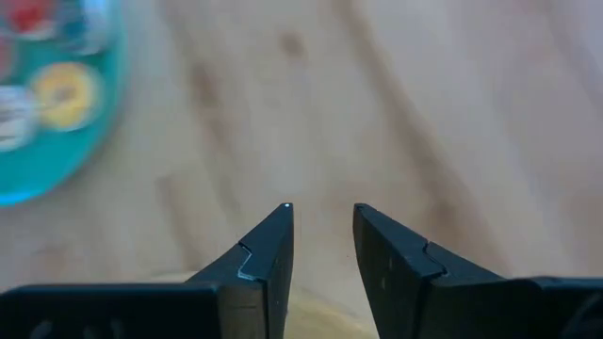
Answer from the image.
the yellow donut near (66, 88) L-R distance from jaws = left 17.2 centimeters
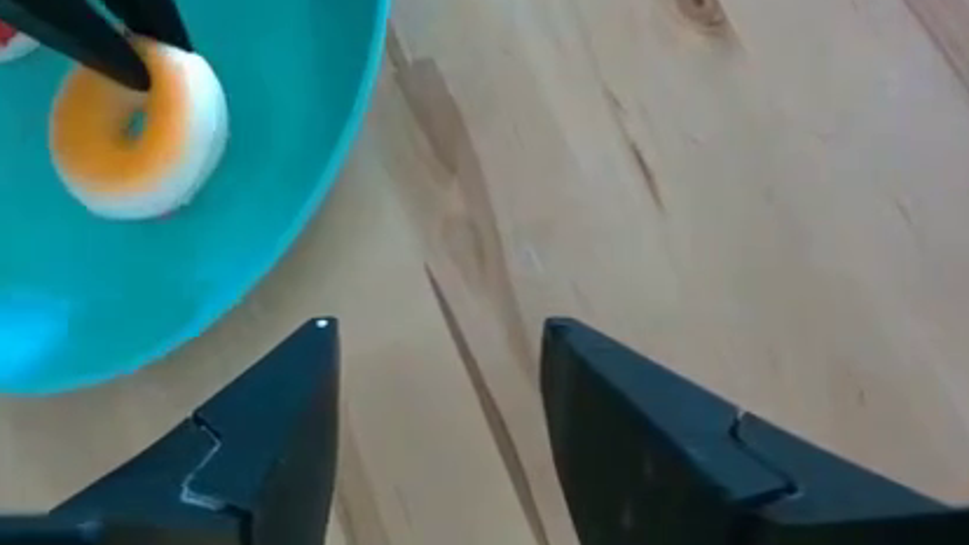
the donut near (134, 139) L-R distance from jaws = left 6.9 centimeters
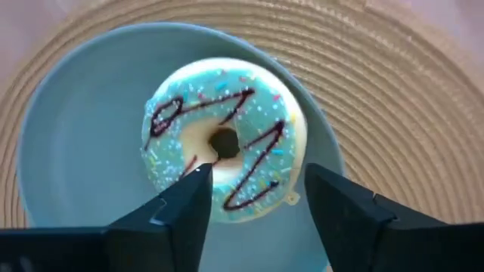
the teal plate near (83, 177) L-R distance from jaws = left 10.9 centimeters
